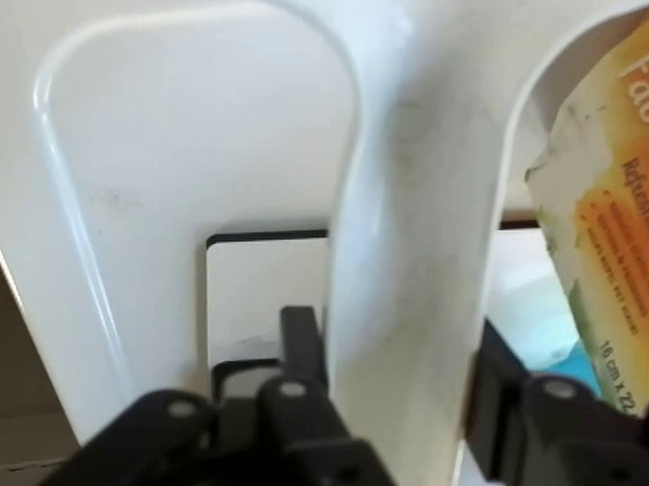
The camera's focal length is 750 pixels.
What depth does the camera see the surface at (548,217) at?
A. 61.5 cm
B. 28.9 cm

B.

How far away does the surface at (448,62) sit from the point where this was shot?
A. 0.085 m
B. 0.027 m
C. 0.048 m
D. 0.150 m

D.

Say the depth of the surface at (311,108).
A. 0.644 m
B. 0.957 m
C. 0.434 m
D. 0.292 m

D.

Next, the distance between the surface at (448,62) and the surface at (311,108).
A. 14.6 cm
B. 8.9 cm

A.

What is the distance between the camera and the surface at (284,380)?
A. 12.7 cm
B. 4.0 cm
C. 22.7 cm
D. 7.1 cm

A.

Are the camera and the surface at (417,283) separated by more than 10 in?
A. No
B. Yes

A.

